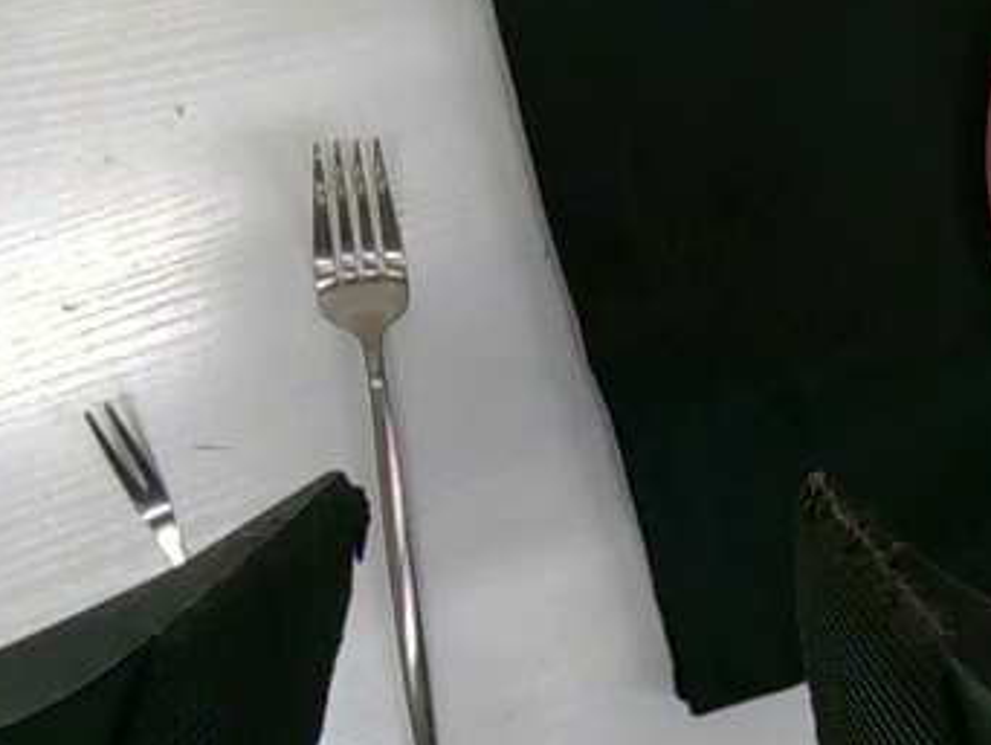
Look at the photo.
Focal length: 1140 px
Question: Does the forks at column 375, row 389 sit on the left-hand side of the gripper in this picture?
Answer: yes

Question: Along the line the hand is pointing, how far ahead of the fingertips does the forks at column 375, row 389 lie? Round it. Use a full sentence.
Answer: To be level with the forks at column 375, row 389, the gripper must still advance 5 inches.

